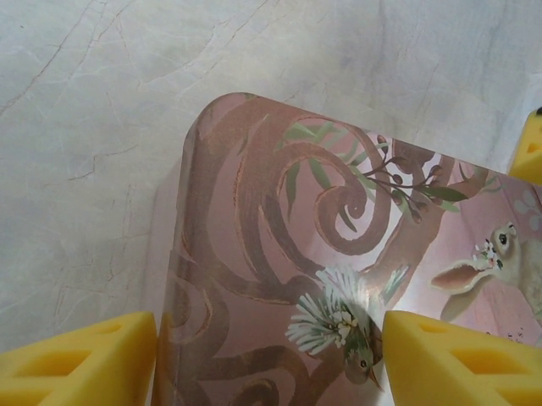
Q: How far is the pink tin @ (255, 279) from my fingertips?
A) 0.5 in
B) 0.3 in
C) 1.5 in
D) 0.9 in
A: D) 0.9 in
